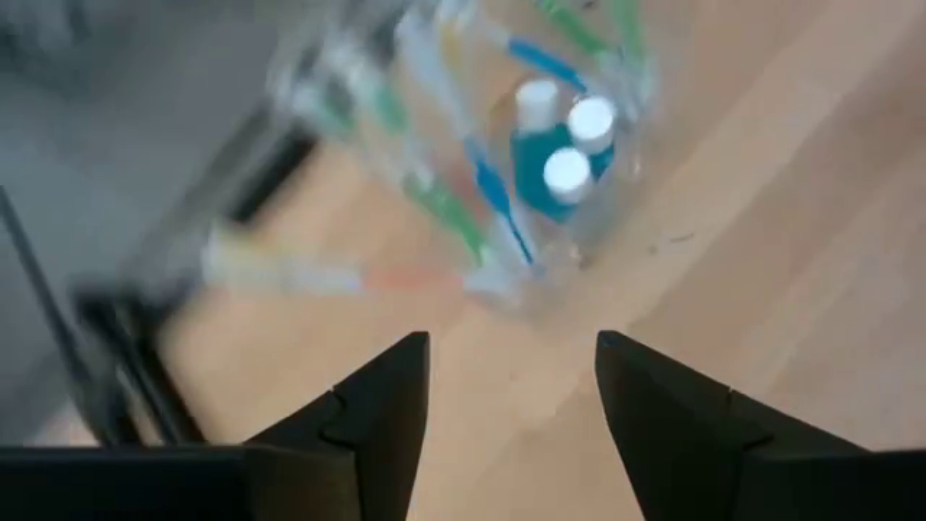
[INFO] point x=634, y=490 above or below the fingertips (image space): below
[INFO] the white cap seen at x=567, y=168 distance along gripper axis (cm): 13.9
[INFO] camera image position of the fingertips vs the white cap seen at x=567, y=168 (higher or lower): lower
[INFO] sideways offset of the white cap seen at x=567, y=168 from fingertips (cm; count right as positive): +3.9
